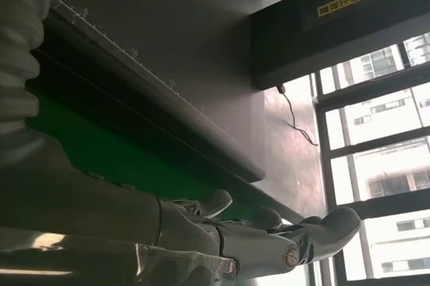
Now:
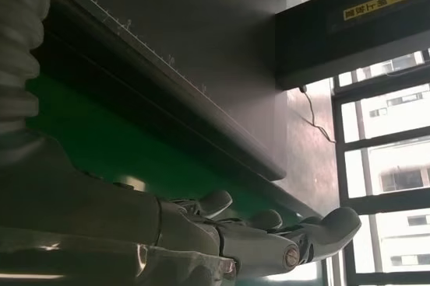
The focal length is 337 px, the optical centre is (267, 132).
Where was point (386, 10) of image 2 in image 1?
[360, 5]
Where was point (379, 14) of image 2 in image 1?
[353, 9]
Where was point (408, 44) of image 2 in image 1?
[384, 37]
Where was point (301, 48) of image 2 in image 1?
[277, 46]
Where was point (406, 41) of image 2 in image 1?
[381, 34]
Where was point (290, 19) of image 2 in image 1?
[265, 19]
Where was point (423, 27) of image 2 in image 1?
[397, 19]
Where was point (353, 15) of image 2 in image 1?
[327, 12]
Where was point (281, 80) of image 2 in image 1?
[257, 79]
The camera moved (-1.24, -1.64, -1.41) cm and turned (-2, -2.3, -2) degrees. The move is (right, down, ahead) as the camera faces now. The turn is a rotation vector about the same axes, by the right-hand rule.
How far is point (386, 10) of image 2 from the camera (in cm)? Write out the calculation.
Match in image 1: (360, 5)
Lens distortion: small
With the camera's turn undone = (360, 5) rotated by (2, 2.3, 2) degrees = (381, -7)
Parallax in y = -7 - 10 = -17 px
Pixels from centre = -7 - 132 = -139 px
Depth = (focal length × move down - pixels from centre × move ahead) / parallax = (337 × (-1.64) - (-139) × (-1.41)) / (-17) = (-552.68 - 195.99) / (-17) = -748.67 / (-17) = 44.0 cm
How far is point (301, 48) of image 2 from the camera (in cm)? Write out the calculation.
Match in image 1: (277, 46)
Lens distortion: small
With the camera's turn undone = (277, 46) rotated by (2, 2.3, 2) degrees = (294, 34)
Parallax in y = 34 - 48 = -14 px
Pixels from centre = 34 - 132 = -98 px
Depth = (focal length × move down - pixels from centre × move ahead) / parallax = (337 × (-1.64) - (-98) × (-1.41)) / (-14) = (-552.68 - 138.18) / (-14) = -690.86 / (-14) = 49.3 cm
